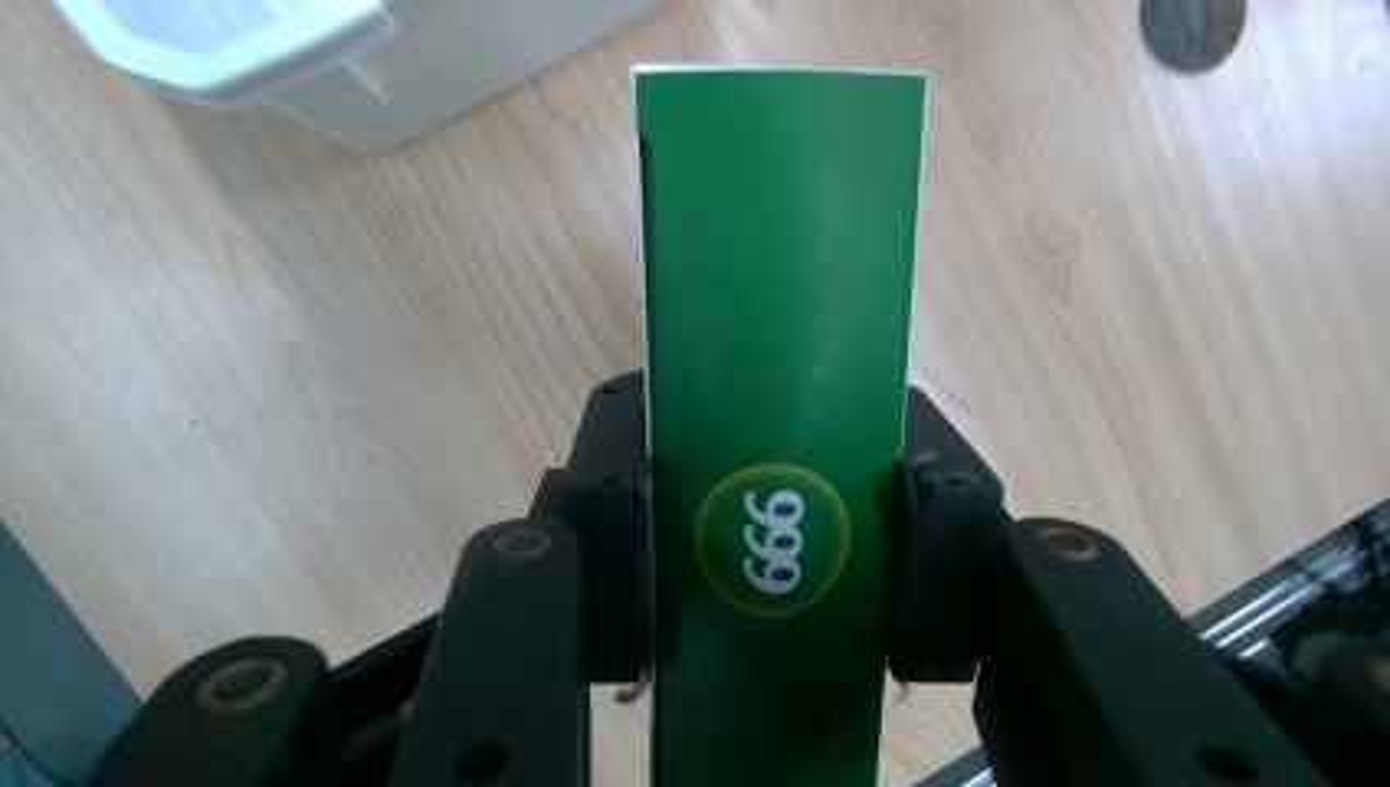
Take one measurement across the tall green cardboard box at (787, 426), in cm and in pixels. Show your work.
Actual span ≈ 2.8 cm
Endpoints: (650, 426), (903, 426)
Span in pixels = 903 - 650 = 253 px
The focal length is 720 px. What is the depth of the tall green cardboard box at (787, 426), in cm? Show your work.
Distance from the camera = focal length · actual span / span in pixels = 720 · 2.8 / 253 = 8.0 cm
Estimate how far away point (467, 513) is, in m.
0.285
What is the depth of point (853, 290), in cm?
7.7
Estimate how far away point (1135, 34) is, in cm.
29.4
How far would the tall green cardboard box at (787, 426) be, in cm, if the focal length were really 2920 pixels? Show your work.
Distance from the camera = focal length · actual span / span in pixels = 2920 · 2.8 / 253 = 32.3 cm
